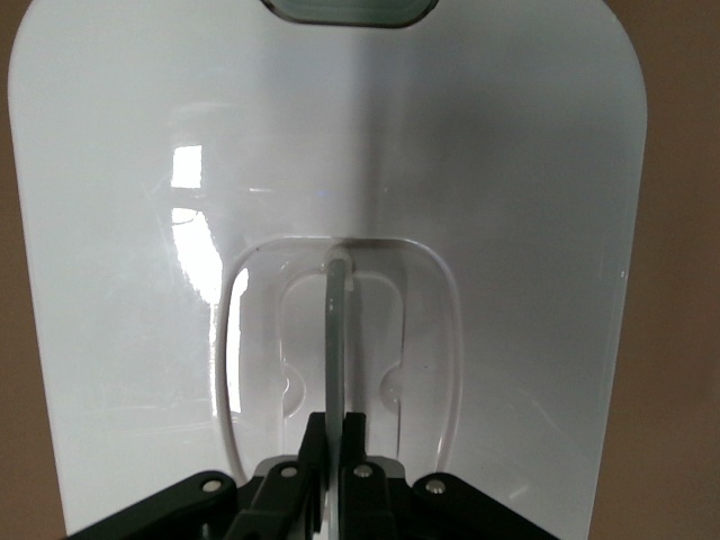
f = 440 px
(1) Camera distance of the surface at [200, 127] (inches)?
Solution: About 6.7 inches.
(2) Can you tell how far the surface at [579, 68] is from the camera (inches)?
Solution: Looks like 6.9 inches.
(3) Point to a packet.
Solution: No packet in view, so I can't say.
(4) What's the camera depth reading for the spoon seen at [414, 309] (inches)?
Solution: I can't see the spoon here.
